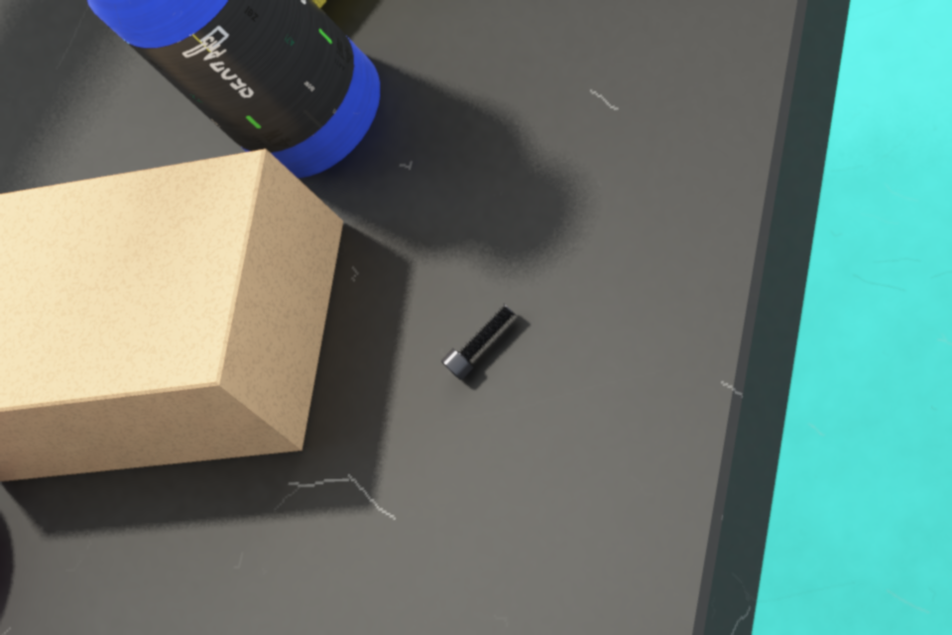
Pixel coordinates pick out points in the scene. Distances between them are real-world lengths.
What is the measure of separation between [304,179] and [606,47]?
0.100 meters

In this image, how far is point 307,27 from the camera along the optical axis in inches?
29.14

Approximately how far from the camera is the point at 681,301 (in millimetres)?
683

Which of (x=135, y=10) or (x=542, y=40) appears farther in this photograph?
(x=542, y=40)

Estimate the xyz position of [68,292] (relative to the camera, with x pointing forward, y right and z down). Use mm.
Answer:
(733, -114, -7)

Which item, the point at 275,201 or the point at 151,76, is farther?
the point at 151,76

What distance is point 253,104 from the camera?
739mm

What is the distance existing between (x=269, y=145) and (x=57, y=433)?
0.103 metres

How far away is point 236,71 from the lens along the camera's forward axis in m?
0.728

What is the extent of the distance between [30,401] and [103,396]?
0.025 m

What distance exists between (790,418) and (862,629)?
147mm

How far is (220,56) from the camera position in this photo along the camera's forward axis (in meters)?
0.721

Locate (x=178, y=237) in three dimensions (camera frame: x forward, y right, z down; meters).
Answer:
(0.722, -0.082, -0.022)

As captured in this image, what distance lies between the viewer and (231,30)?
71.7cm

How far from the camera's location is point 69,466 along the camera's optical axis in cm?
75.5

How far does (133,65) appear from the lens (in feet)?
2.725
